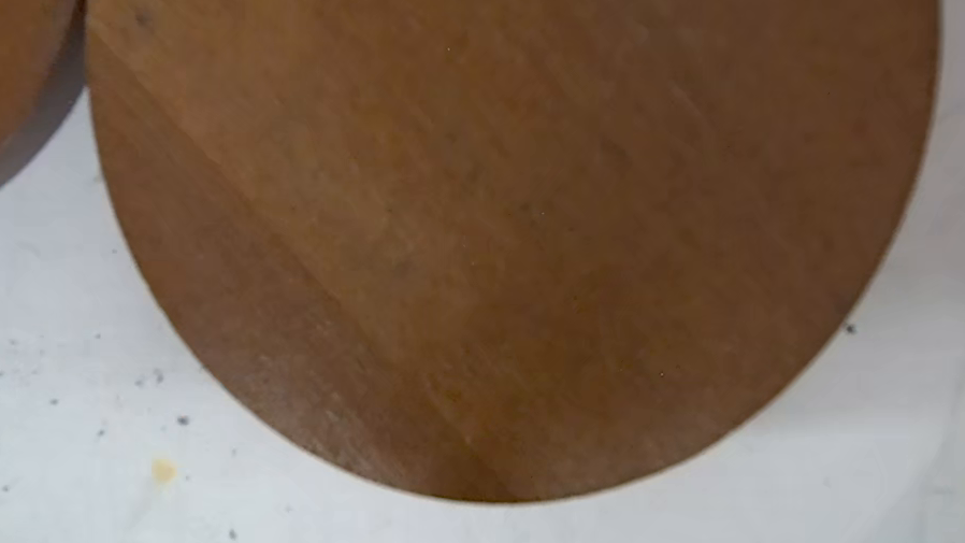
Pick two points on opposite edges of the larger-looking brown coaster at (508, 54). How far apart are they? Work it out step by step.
Real size ≈ 10.7 cm
Opposite edges: (88, 40), (937, 40)
Size in the image = 937 − 88 = 849 px
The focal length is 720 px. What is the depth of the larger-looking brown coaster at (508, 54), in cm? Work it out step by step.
Depth = focal length × real size ÷ size in the image = 720 × 10.7 ÷ 849 = 9.1 cm
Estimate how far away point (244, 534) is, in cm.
12.4
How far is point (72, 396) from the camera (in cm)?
12.0
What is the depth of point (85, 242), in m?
0.11
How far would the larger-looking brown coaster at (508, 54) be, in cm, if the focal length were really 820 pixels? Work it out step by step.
Depth = focal length × real size ÷ size in the image = 820 × 10.7 ÷ 849 = 10.3 cm
